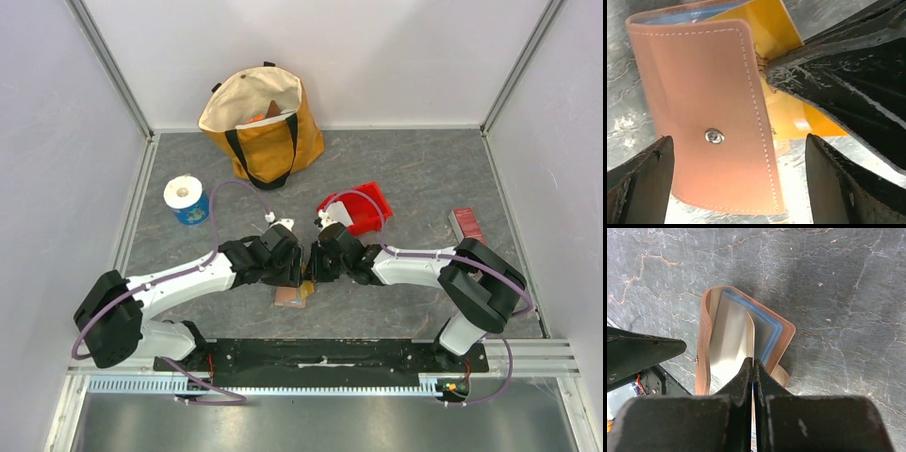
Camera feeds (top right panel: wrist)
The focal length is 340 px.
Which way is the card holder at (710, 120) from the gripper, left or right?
Left.
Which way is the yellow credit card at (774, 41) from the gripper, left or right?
Right.
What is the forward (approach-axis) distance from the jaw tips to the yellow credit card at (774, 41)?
About 3.8 centimetres.
